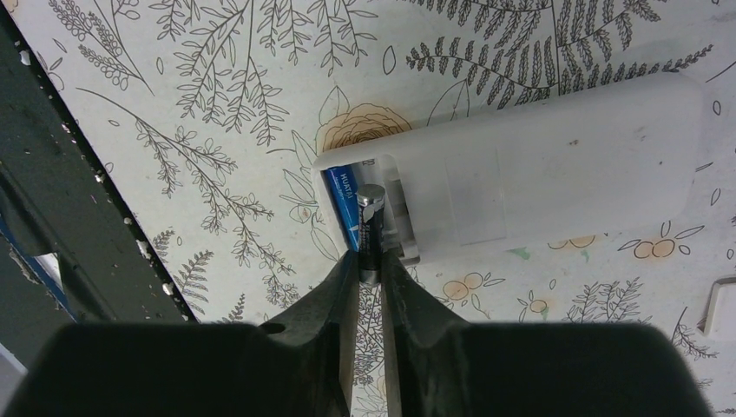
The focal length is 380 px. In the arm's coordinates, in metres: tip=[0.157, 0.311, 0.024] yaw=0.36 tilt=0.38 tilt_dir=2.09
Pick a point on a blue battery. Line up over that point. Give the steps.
Blue battery: at (344, 186)
Spot straight below the gripper: (373, 231)
Offset right in the image: about -0.010 m
Offset up in the image: about 0.028 m
Image right, in the arm's axes = (cos(yaw), sin(yaw)) = (cos(0.36), sin(0.36)) = (0.936, 0.352)
Image up, in the arm's axes = (-sin(yaw), cos(yaw)) = (-0.352, 0.936)
Move = offset right * image right + offset up * image up = -0.010 * (0.936, 0.352) + 0.028 * (-0.352, 0.936) = (-0.019, 0.023) m
Goal = tip + move = (0.157, 0.311) + (-0.019, 0.023) = (0.138, 0.334) m
Length of the move = sqrt((-0.019)^2 + 0.023^2) = 0.030 m
Lined up already (within 0.02 m)? 0.030 >= 0.02, so no
